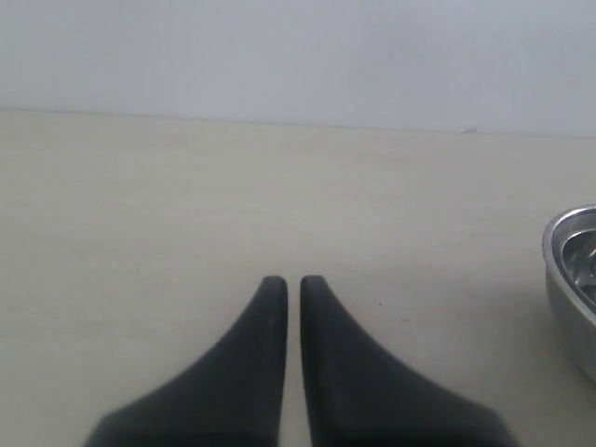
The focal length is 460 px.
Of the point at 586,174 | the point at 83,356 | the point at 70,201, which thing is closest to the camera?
the point at 83,356

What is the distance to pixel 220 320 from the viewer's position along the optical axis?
347mm

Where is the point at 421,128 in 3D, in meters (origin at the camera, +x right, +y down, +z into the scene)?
(0.193, -0.115, 0.708)

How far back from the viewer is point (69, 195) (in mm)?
468

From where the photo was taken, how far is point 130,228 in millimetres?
431

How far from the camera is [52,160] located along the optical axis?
523 millimetres

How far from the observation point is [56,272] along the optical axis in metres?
0.373

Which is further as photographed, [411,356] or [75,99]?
[75,99]

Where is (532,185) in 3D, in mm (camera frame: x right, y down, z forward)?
(299, -22, 585)

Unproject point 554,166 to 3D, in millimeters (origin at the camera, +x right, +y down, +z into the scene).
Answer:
(359, -51, 644)

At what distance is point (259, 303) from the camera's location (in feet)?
0.362

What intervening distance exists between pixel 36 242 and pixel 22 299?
7.0 centimetres

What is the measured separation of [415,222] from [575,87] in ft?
1.321

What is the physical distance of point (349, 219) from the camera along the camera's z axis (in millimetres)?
481

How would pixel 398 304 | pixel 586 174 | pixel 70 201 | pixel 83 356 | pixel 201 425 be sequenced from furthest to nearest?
pixel 586 174 → pixel 70 201 → pixel 398 304 → pixel 83 356 → pixel 201 425

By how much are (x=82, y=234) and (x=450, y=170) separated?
17.37 inches

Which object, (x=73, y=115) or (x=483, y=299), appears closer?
(x=483, y=299)

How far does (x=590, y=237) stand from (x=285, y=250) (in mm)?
255

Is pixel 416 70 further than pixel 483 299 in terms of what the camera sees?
Yes

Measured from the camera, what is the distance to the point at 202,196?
0.490m

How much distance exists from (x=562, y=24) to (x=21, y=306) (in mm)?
714

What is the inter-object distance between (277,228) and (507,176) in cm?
33.4

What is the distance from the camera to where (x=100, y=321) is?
33.6 cm
